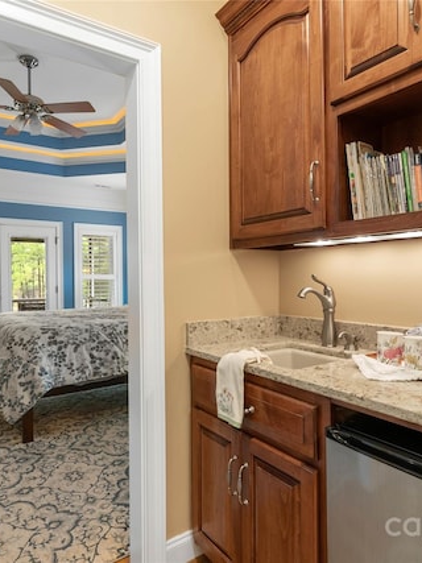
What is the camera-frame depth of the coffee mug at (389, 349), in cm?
133.7
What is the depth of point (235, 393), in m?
1.43
